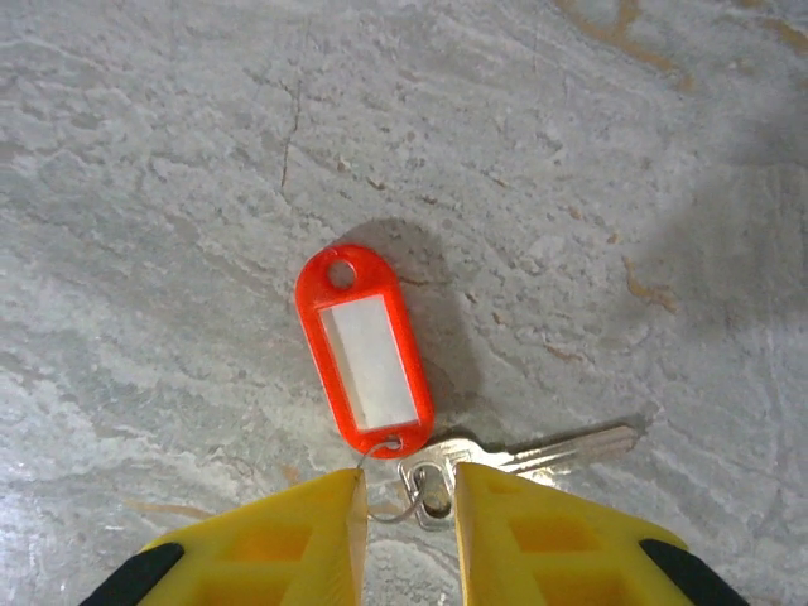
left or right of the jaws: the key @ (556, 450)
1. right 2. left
1. right

